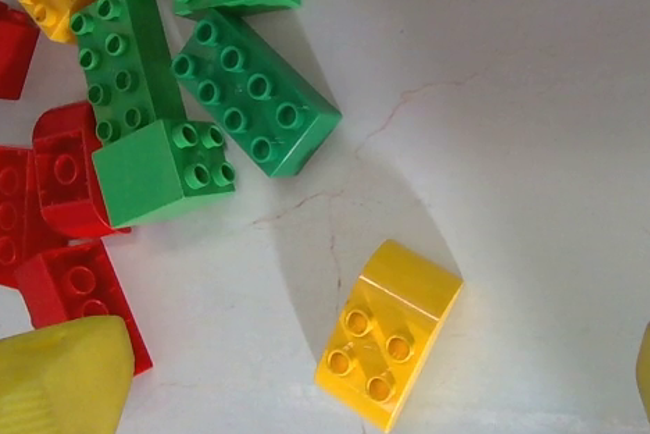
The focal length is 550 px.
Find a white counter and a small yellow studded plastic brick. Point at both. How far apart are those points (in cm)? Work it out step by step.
White counter: at (603, 95), depth ≈ 17.6 cm
Small yellow studded plastic brick: at (388, 334), depth ≈ 18.2 cm
Offset across the image ≈ 10.6 cm
Depth offset = 18.2 − 17.6 = 0.6 cm
Total distance = √(offset across the image² + depth offset²) = √(10.6² + 0.6²) = 10.6 cm
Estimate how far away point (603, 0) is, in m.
0.18
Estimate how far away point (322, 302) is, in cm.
21.3
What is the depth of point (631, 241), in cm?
17.3
